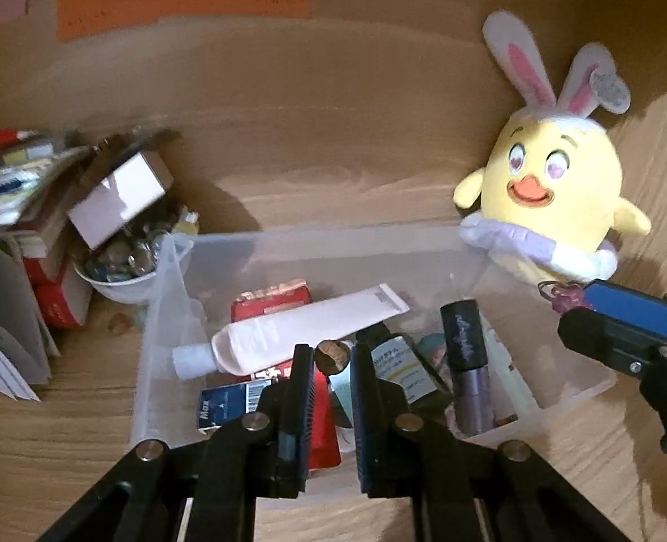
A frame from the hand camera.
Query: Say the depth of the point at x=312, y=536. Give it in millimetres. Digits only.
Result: 149
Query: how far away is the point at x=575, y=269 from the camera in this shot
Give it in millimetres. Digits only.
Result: 241
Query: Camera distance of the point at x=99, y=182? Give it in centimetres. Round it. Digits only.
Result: 19
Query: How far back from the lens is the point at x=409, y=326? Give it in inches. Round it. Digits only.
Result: 11
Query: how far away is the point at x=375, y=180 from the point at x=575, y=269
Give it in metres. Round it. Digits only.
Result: 0.21
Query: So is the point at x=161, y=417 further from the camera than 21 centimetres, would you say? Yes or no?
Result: no
